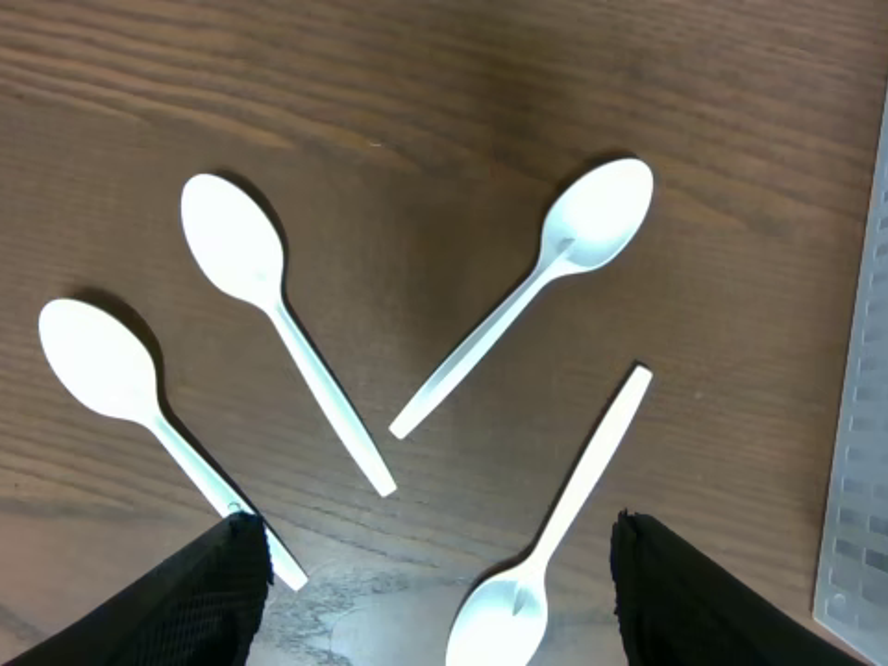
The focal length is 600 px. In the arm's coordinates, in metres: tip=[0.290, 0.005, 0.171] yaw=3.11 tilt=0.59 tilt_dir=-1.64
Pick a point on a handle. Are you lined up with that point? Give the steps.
Handle: at (324, 387)
Spot straight below the gripper: (422, 460)
Gap right in the image ≈ -0.046 m
Gap up in the image ≈ 0.033 m
Image right, in the arm's axes = (cos(yaw), sin(yaw)) = (cos(3.11), sin(3.11)) = (-1.000, 0.032)
Image up, in the arm's axes = (-sin(yaw), cos(yaw)) = (-0.032, -1.000)
Move = gap right × image right + gap up × image up = -0.046 × (-1.000, 0.032) + 0.033 × (-0.032, -1.000) = (0.045, -0.034) m
Target = tip + move = (0.290, 0.005) + (0.045, -0.034) = (0.335, -0.029) m
Distance to move = √(0.045² + (-0.034)²) = 0.056 m
Lined up (within 0.02 m)? 0.056 ≥ 0.02, so no
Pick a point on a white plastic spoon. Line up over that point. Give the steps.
White plastic spoon: at (234, 241)
Spot straight below the gripper: (422, 460)
Gap right in the image ≈ -0.087 m
Gap up in the image ≈ 0.098 m
Image right, in the arm's axes = (cos(yaw), sin(yaw)) = (cos(3.11), sin(3.11)) = (-1.000, 0.032)
Image up, in the arm's axes = (-sin(yaw), cos(yaw)) = (-0.032, -1.000)
Move = gap right × image right + gap up × image up = -0.087 × (-1.000, 0.032) + 0.098 × (-0.032, -1.000) = (0.084, -0.101) m
Target = tip + move = (0.290, 0.005) + (0.084, -0.101) = (0.374, -0.096) m
Distance to move = √(0.084² + (-0.101)²) = 0.131 m
Lined up to begin with (within 0.02 m)? 0.131 ≥ 0.02, so no
